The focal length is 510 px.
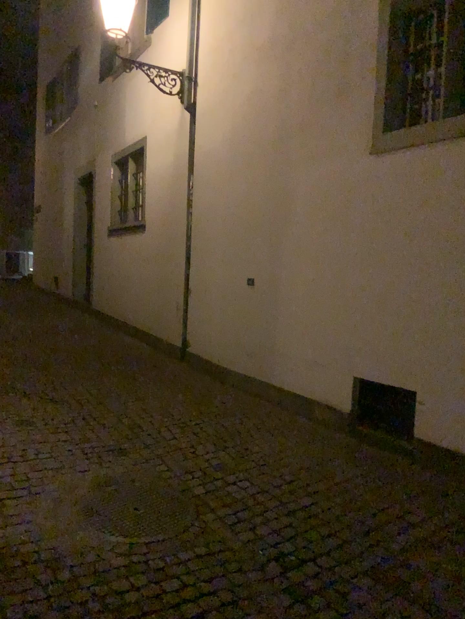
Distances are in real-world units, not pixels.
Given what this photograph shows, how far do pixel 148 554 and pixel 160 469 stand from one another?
1.03 metres

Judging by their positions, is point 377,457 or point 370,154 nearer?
point 377,457

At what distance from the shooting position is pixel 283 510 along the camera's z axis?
3.19 meters

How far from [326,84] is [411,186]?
1376 millimetres

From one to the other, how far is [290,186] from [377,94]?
1.14m

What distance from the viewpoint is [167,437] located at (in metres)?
4.29

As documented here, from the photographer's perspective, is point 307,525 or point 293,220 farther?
point 293,220

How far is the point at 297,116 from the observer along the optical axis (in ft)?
16.0

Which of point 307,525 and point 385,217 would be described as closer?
point 307,525

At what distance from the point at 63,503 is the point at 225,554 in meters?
1.07

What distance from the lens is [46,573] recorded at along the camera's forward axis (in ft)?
8.08

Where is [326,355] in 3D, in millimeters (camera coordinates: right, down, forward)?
(858, 475, 4633)

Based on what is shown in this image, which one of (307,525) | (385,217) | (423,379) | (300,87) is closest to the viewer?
(307,525)

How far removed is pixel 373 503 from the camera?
323cm

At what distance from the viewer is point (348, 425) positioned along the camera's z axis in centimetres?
443

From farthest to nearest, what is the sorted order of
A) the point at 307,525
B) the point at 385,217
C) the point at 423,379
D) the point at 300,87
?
1. the point at 300,87
2. the point at 385,217
3. the point at 423,379
4. the point at 307,525

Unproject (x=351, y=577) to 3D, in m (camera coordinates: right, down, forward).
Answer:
(0.59, 1.36, 2.54)

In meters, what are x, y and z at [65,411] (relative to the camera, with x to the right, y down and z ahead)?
(-1.51, 0.99, 4.70)

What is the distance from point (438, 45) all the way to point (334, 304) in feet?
7.01

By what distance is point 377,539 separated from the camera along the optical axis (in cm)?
284

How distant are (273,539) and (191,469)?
101 centimetres

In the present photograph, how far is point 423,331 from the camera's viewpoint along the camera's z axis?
3.80 meters

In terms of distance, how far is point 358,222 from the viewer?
170 inches
